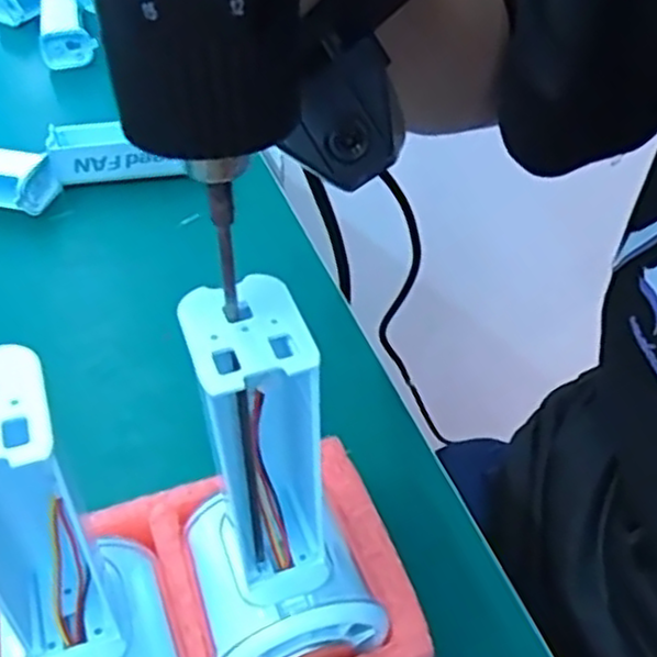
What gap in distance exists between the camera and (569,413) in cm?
40.6

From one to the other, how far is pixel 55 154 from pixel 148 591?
32.2 cm

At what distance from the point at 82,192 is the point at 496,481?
1.020 ft

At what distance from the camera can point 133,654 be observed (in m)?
0.211

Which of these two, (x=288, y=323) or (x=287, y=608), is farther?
(x=287, y=608)

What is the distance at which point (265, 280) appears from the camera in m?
0.178

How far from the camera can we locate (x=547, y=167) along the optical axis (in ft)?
1.075

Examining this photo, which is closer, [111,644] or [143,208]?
[111,644]

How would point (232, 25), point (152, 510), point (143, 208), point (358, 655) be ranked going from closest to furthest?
point (232, 25)
point (358, 655)
point (152, 510)
point (143, 208)

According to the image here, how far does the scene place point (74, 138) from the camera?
1.573 feet

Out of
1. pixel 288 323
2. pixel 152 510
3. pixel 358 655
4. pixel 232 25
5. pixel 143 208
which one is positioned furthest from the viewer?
pixel 143 208

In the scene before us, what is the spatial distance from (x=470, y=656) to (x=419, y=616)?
0.166 feet

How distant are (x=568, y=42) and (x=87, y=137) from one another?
310mm

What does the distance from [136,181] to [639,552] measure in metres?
0.361

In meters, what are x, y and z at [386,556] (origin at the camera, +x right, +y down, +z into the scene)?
(0.019, 0.077, 0.254)

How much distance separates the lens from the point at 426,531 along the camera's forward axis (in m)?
0.304

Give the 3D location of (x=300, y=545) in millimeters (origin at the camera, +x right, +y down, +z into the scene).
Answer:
(-9, 66, 229)

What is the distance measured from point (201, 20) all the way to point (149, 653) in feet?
0.577

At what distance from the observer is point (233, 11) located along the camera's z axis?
115mm

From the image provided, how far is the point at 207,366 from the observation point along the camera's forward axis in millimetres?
159

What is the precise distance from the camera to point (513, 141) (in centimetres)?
31.9

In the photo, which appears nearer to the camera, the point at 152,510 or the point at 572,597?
the point at 152,510

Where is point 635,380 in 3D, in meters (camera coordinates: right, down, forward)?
(0.122, 0.021, 0.307)
